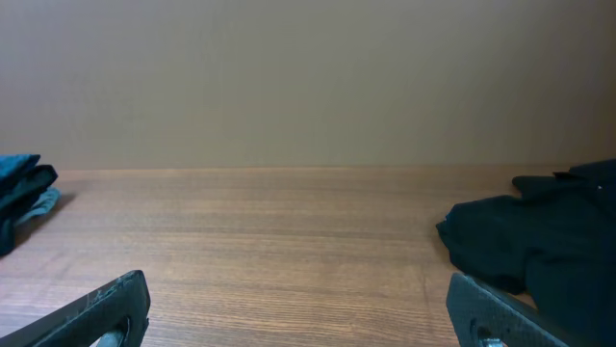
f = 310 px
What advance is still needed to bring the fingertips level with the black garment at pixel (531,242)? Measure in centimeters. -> 21.4 cm.
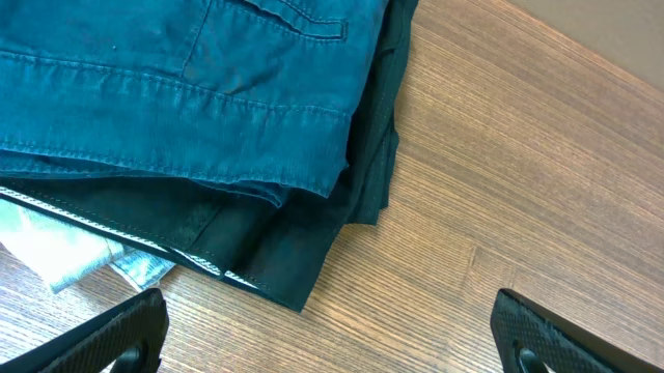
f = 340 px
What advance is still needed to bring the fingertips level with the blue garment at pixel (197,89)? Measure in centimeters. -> 7.9 cm.
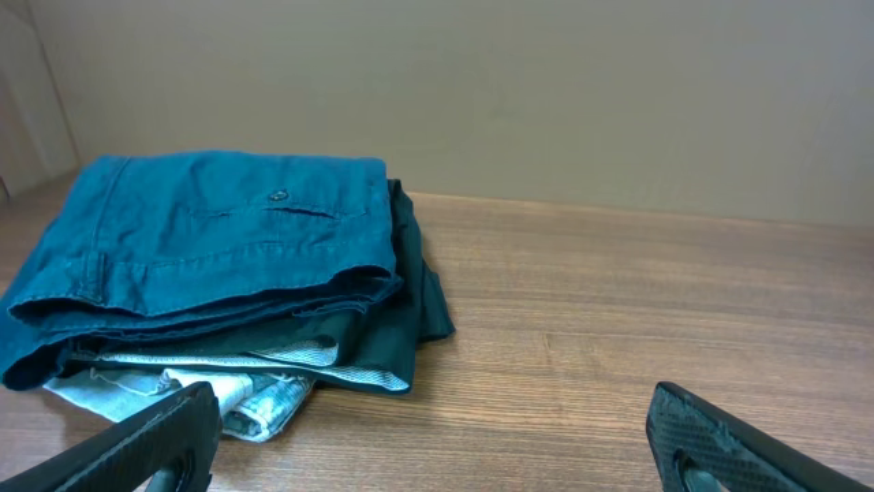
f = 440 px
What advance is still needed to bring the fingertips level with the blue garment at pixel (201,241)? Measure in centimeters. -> 19.7 cm.
